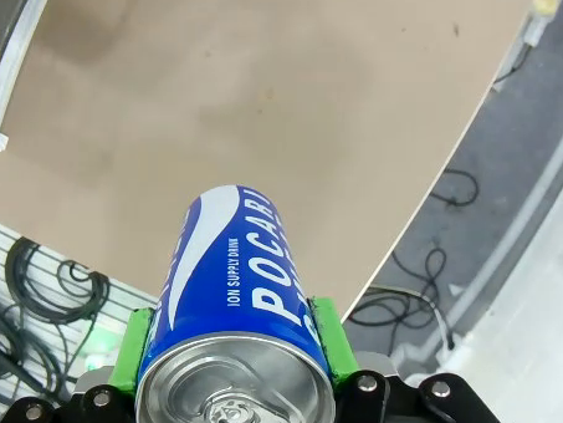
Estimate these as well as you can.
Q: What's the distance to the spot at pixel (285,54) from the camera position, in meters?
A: 0.459
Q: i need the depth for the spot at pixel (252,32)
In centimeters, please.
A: 44.7
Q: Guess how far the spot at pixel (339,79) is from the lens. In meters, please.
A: 0.475
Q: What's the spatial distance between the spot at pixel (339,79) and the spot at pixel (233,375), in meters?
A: 0.420
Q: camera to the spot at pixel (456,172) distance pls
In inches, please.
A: 59.5
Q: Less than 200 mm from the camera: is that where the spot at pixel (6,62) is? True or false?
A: false
